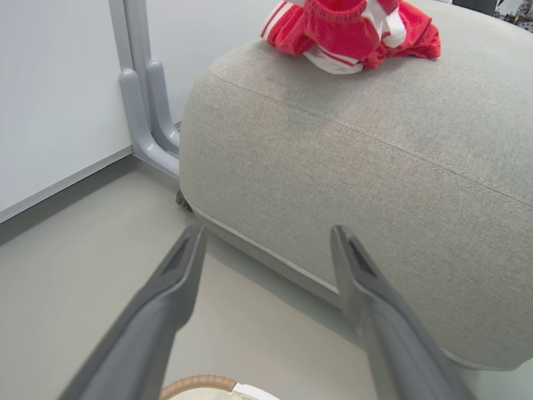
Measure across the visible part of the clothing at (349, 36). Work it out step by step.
Physical size ≈ 24.3 cm
Edges: (261, 36), (438, 36)
Apparent size = 438 − 261 = 177 px
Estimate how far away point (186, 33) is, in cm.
67.6
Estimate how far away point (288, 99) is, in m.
0.367
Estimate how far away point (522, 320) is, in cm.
31.8
